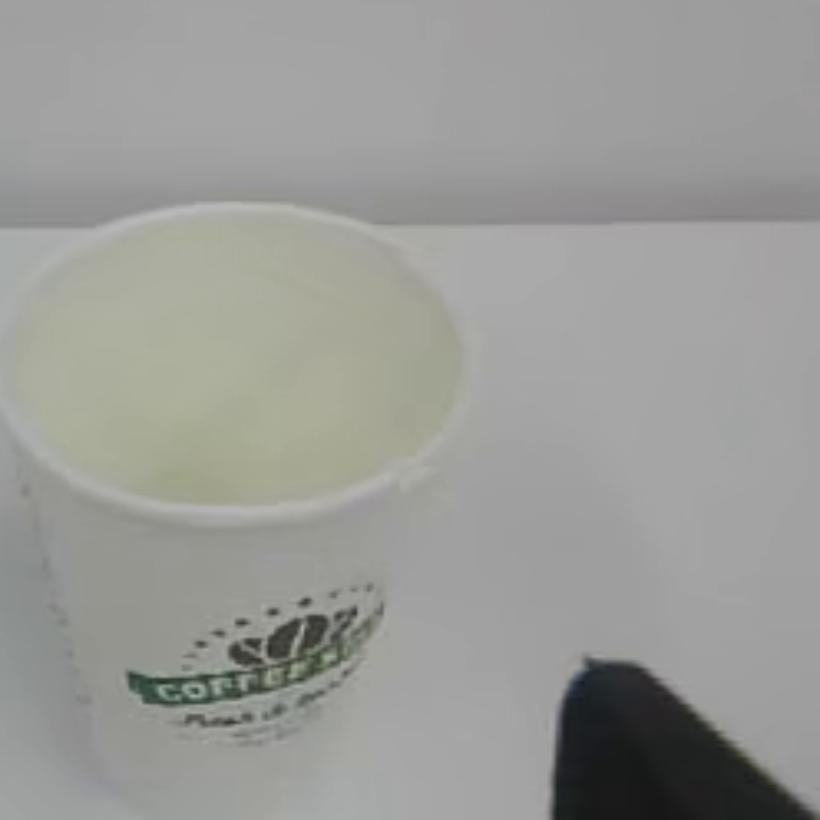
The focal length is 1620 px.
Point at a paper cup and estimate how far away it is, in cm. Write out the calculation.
Pixel: (229, 381)
Endpoints: (183, 211), (333, 732)
Size in the image = √((333 - 183)² + (732 - 211)²) = 542 px
Physical size ≈ 11.0 cm
Depth = focal length · physical size / size in the image = 1620 · 11.0 / 542 = 32.9 cm
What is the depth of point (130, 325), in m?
0.327
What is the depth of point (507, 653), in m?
0.386
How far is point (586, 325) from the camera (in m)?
0.476
